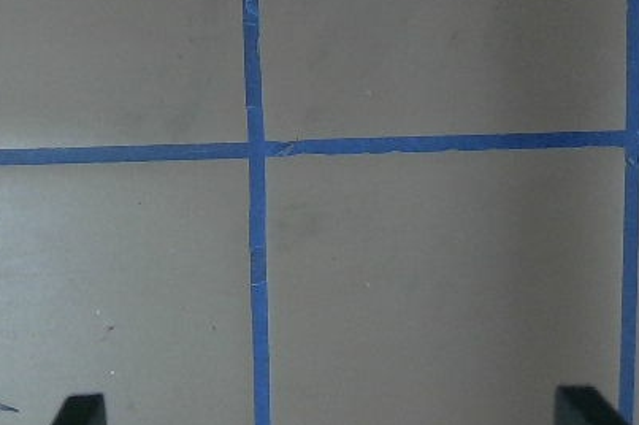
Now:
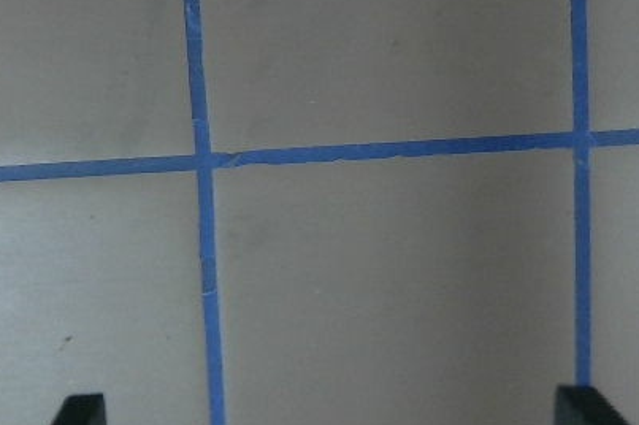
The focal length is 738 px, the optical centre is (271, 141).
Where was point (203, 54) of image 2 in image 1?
[260, 40]
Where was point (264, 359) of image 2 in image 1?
[309, 352]
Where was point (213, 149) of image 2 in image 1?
[266, 138]
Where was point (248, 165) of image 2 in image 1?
[301, 155]
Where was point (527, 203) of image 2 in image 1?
[577, 200]
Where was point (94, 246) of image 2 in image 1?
[140, 234]
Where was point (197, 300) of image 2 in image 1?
[244, 291]
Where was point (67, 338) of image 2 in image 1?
[109, 328]
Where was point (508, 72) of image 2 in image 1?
[564, 68]
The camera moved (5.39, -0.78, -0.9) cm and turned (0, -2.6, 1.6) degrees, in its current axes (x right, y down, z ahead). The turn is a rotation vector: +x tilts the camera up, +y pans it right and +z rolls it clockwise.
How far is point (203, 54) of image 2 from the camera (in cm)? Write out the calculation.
In image 1: (260, 40)
Lens distortion: small
Corrected for the turn = (260, 40) rotated by (0, 2.6, -1.6) degrees = (291, 40)
Parallax in x = 291 - 203 = 88 px
Pixels from centre = 291 - 271 = 20 px
Depth = (focal length · move right - pixels from centre · move ahead) / parallax = (738 · 5.39 - 20 · (-0.9)) / 88 = (3977.82 - (-18)) / 88 = 3995.82 / 88 = 45.4 cm
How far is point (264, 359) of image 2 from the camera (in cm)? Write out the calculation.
In image 1: (309, 352)
Lens distortion: small
Corrected for the turn = (309, 352) rotated by (0, 2.6, -1.6) degrees = (349, 351)
Parallax in x = 349 - 264 = 85 px
Pixels from centre = 349 - 271 = 78 px
Depth = (focal length · move right - pixels from centre · move ahead) / parallax = (738 · 5.39 - 78 · (-0.9)) / 85 = (3977.82 - (-70.2)) / 85 = 4048.02 / 85 = 47.6 cm
